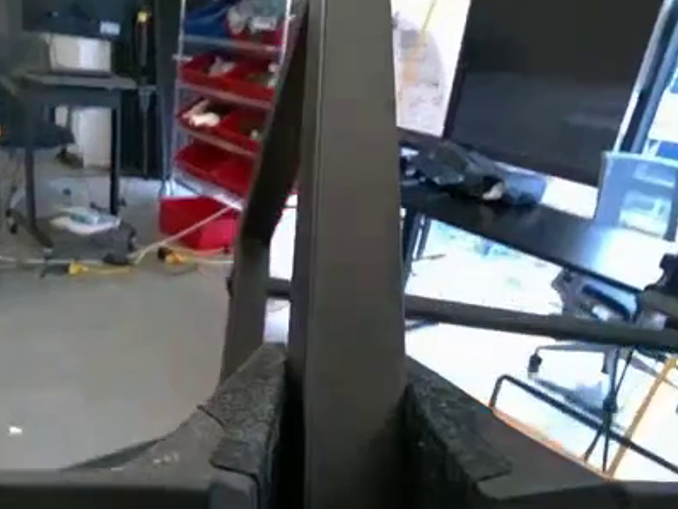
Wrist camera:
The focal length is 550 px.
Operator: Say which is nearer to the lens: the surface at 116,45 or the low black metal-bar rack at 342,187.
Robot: Of the low black metal-bar rack at 342,187 and the surface at 116,45, the one nearer the lens is the low black metal-bar rack at 342,187.
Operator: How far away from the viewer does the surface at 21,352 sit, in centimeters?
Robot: The camera is separated from the surface at 21,352 by 205.5 centimeters.
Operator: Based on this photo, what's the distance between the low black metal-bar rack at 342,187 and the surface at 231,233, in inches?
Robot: As the crow flies, the low black metal-bar rack at 342,187 to the surface at 231,233 is 138.5 inches.
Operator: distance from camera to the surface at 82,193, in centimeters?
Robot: The z-distance from the camera to the surface at 82,193 is 358.0 centimeters.
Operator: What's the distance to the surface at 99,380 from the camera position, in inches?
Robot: The distance from the camera to the surface at 99,380 is 78.7 inches.
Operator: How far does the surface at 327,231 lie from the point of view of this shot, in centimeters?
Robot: The z-distance from the camera to the surface at 327,231 is 8.9 centimeters.
